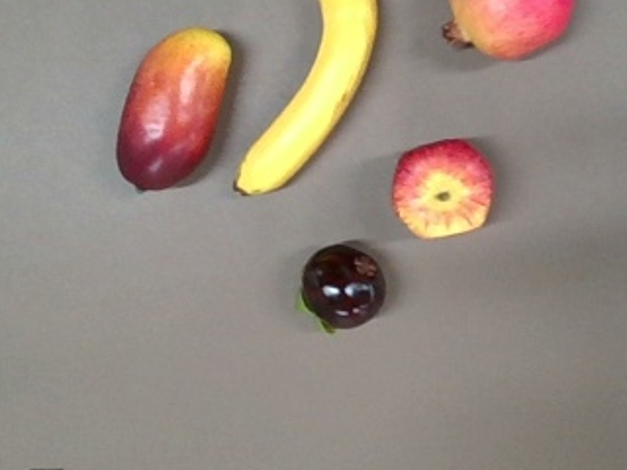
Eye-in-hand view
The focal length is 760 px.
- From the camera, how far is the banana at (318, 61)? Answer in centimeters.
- Approximately 52.2cm.
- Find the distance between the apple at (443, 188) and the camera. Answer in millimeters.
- The apple at (443, 188) sits about 493mm away.
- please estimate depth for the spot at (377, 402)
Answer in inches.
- It's 23.1in away.
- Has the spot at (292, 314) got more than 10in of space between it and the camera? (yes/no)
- yes
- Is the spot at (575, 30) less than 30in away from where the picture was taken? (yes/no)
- yes
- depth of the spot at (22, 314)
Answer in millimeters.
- The depth is 619mm.
